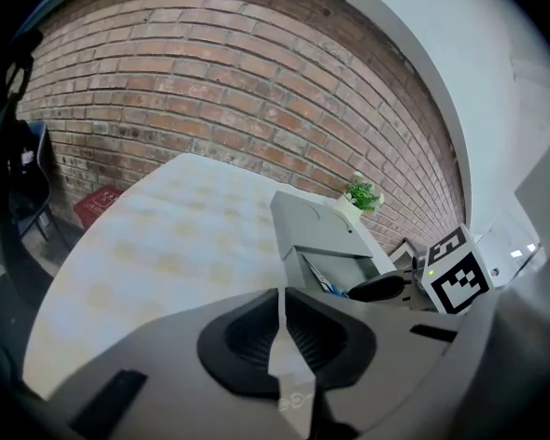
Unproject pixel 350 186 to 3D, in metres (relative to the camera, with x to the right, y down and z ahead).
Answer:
(0.292, -0.131, 0.497)

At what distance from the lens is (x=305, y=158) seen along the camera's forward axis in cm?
47.4

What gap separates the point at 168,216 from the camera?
21.1 cm

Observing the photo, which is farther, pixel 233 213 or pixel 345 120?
pixel 345 120

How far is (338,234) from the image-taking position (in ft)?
1.019

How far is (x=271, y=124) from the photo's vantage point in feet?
1.289

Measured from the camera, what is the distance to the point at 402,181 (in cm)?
57.4

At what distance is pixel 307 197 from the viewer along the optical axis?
52.2 cm

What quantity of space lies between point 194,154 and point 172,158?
0.086 m

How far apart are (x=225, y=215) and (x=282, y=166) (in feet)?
0.998

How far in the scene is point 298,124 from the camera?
0.399m

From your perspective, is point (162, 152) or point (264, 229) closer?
point (264, 229)

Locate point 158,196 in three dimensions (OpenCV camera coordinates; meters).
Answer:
(-0.230, -0.046, 0.231)

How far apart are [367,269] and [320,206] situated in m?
0.208

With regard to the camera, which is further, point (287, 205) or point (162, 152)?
point (162, 152)

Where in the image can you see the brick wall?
[214, 88]

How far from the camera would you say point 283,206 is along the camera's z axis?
0.301 m
